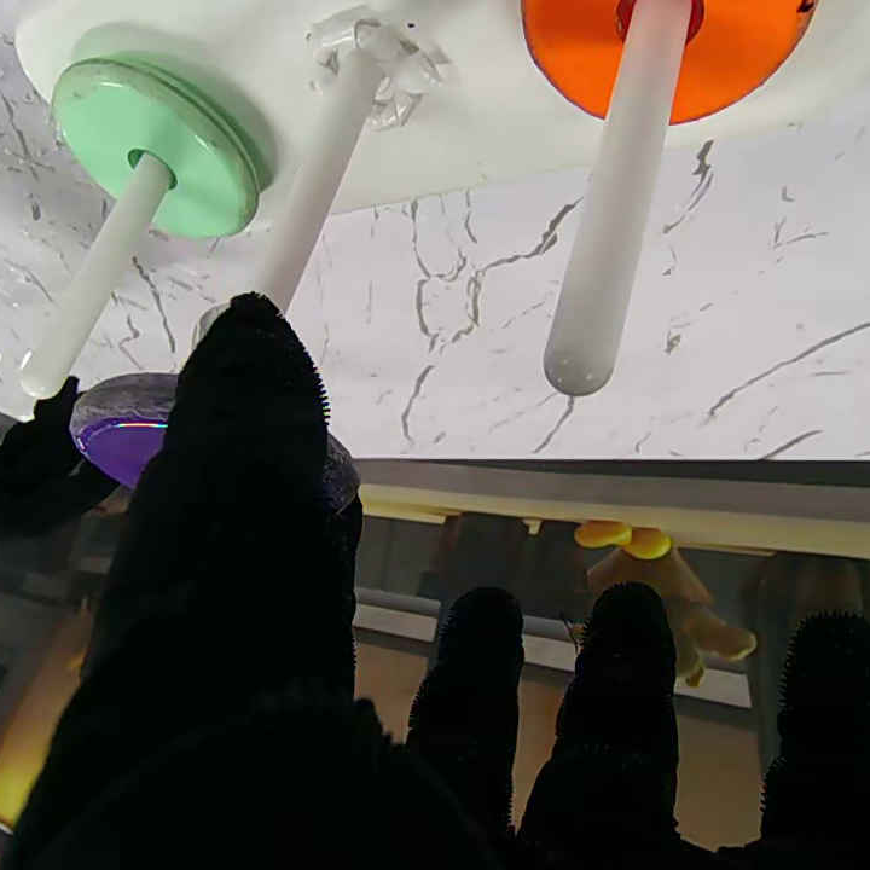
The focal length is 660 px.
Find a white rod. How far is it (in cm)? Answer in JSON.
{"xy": [99, 276], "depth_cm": 17.8}
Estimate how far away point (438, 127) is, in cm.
16.7
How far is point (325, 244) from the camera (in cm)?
29.1
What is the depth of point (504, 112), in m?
0.157
